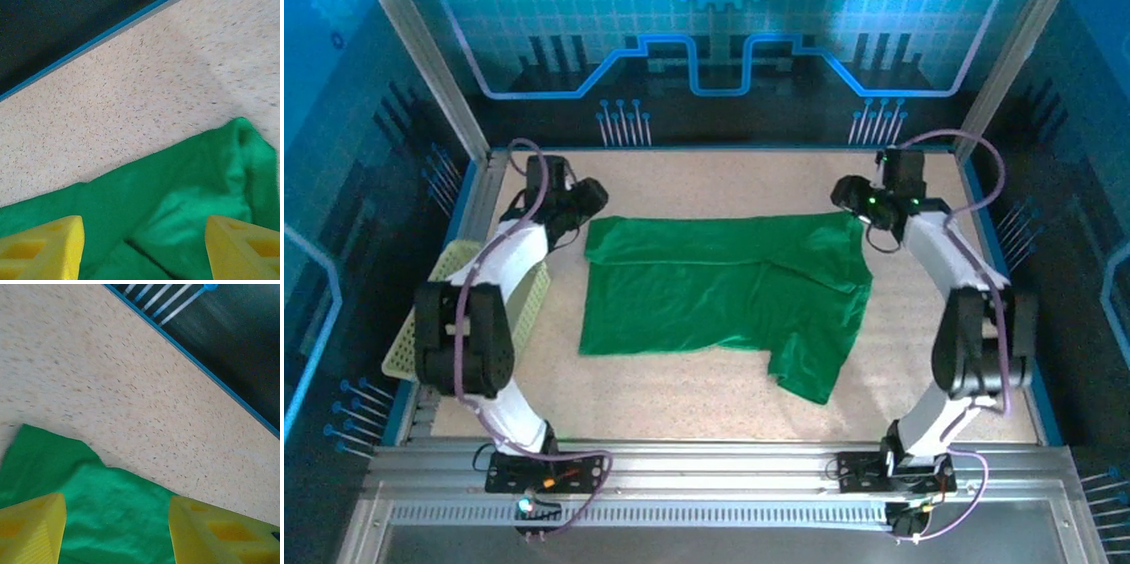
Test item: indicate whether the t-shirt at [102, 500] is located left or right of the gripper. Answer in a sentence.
Horizontally, the t-shirt at [102, 500] is offset from the gripper to the left.
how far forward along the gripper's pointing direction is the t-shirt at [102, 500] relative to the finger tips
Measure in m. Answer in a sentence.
Projected onto the approach axis, the distance from the fingertips to the t-shirt at [102, 500] comes to 0.100 m.
